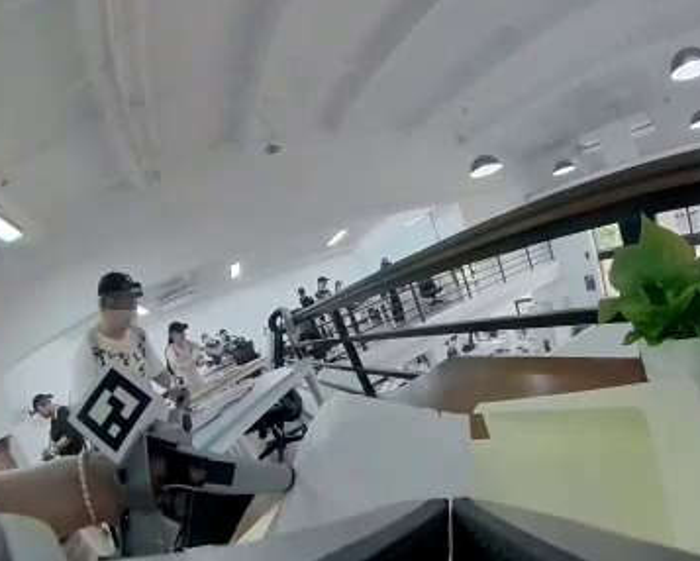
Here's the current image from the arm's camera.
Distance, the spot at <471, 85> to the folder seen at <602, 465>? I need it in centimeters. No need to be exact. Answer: Roughly 477 centimeters
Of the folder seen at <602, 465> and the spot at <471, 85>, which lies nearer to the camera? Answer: The folder seen at <602, 465>
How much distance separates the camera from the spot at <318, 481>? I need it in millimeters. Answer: Roughly 233 millimeters
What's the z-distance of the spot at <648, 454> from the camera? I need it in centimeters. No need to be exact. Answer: Roughly 14 centimeters
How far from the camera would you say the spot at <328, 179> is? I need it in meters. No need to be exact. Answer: Roughly 4.56 meters
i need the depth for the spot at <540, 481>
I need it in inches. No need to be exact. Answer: Roughly 8 inches
